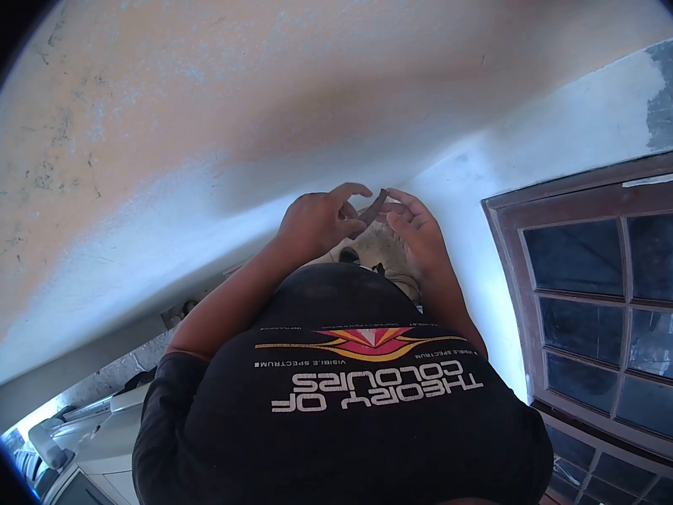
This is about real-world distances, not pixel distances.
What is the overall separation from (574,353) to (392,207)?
76.6cm

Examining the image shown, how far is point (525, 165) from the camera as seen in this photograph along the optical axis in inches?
19.67

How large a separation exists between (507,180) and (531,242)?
0.668ft

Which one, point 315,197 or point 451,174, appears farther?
point 451,174

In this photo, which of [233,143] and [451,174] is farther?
[451,174]

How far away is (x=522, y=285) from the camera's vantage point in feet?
2.213

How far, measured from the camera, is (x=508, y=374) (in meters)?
0.842

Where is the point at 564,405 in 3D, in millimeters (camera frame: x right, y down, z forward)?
(835, 564, 543)

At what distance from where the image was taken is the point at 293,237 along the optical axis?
31.1 centimetres

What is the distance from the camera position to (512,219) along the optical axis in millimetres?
636

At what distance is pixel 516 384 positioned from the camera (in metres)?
0.822

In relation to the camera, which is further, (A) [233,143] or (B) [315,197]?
(B) [315,197]

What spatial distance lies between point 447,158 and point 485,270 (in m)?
0.417

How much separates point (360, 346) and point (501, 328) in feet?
2.843

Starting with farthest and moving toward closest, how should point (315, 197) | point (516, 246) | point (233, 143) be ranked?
1. point (516, 246)
2. point (315, 197)
3. point (233, 143)

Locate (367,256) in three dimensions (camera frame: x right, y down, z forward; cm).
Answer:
(16.4, 2.2, 138.5)

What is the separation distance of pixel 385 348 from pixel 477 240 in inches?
29.53

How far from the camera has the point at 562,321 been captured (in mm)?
551

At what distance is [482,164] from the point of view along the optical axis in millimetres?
633

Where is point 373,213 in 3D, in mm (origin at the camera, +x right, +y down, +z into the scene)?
(52, -56, 372)

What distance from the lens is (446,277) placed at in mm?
335

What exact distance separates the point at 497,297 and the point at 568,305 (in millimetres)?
288

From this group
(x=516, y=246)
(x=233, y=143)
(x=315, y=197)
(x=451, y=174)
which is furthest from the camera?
(x=451, y=174)
